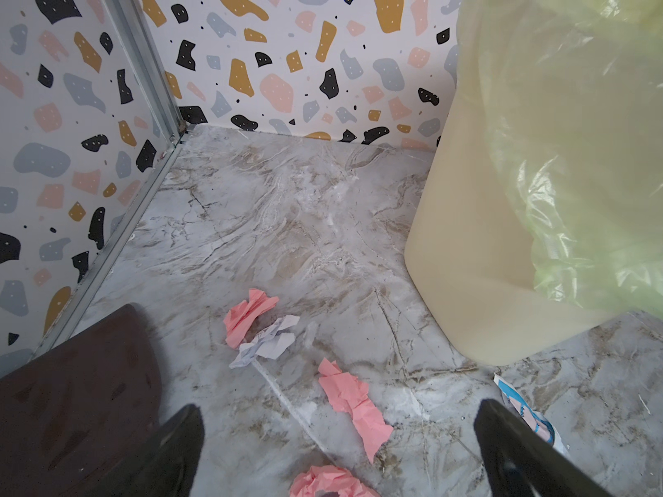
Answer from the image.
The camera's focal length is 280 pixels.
Of the bin at <483, 257> and the table at <290, 206>, is the latter farther from the camera? yes
How far does the spot at <605, 32> lie from the point of view of this shot? A rough figure will do. Say it as you would aloud. eleven centimetres
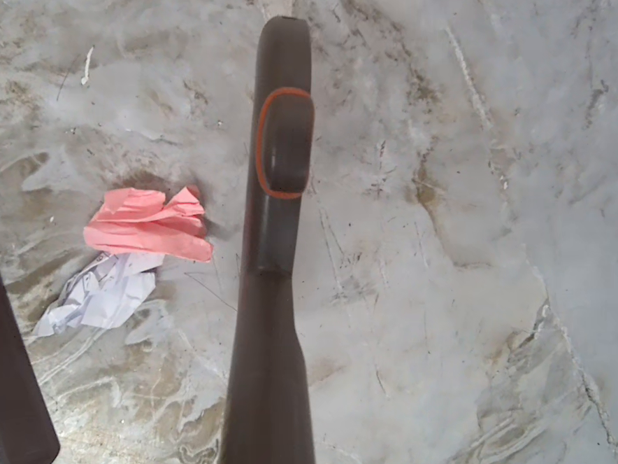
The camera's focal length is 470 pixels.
Of the spot at <371, 9> and the brush at <272, 276>, is the latter farther from the camera? no
How far does the paper scraps at <137, 247> lie from the point of view of this shot? A rough figure will do. Say it as you would aloud. twenty-five centimetres
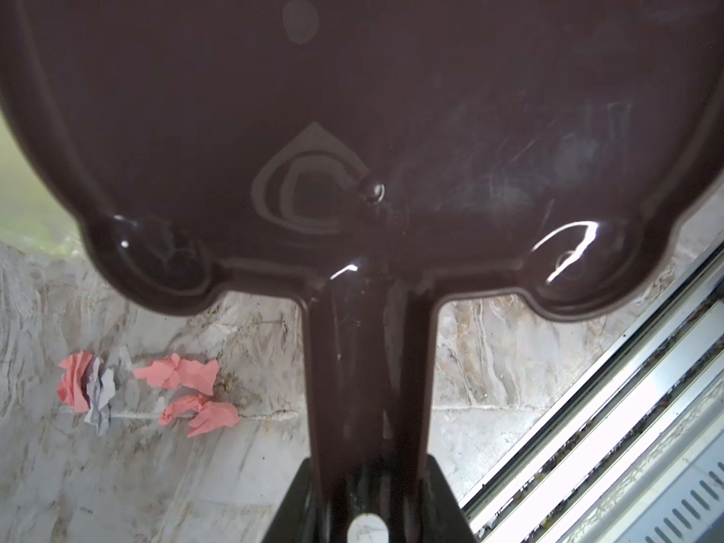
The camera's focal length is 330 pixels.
Of the spot at <637, 395> and the spot at <485, 112>, is the latter farther from the camera? no
How far does the spot at <531, 132> lie from the point of view of this shot? A rough figure will do. Say it as you would aloud. seven centimetres
